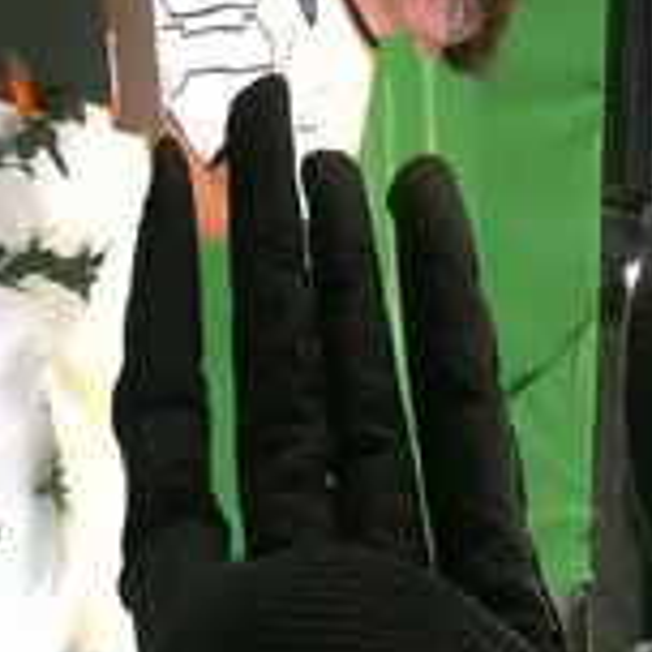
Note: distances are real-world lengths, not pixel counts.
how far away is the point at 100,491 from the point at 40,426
0.064m
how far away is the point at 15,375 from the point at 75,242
0.077m
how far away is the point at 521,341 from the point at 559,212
0.259m
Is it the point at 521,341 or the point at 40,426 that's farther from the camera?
the point at 521,341
